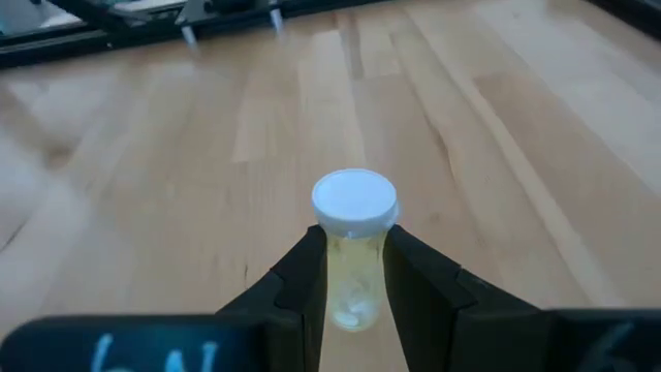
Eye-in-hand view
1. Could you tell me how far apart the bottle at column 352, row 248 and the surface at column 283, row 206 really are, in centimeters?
10.6
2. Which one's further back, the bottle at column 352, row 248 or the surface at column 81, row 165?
surface at column 81, row 165
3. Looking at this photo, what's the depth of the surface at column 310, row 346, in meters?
0.067
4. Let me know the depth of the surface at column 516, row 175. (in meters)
0.194
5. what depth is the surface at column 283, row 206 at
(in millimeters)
206
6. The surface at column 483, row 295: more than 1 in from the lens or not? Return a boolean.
True
